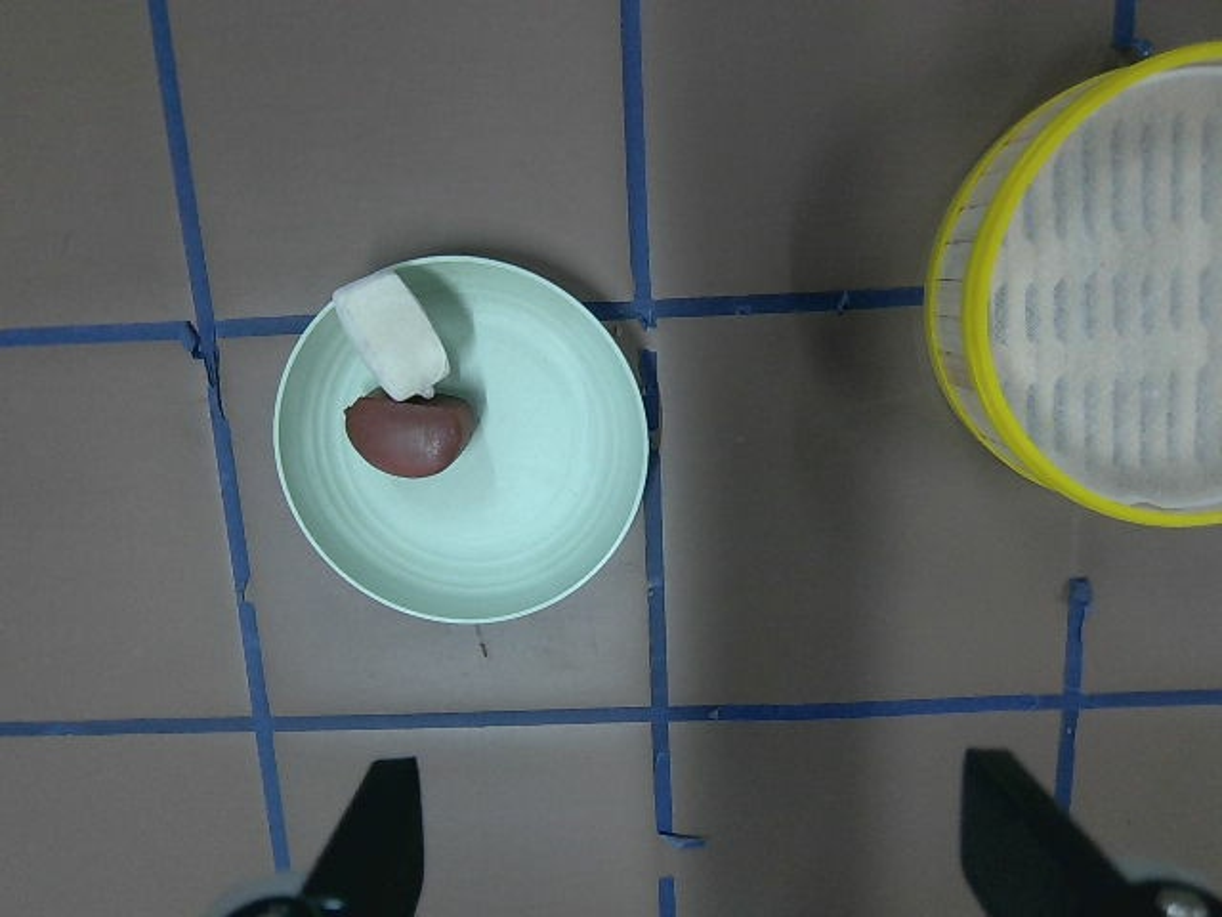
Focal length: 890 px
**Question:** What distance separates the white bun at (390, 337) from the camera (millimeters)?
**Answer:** ~438 mm.

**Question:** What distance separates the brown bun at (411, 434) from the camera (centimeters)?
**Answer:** ~45.2 cm.

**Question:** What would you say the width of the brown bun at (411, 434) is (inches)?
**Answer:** ~1.5 in.

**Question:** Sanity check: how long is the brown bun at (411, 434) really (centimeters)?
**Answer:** ~6.2 cm.

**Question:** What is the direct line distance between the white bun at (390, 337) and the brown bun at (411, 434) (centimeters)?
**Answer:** ~5.0 cm.

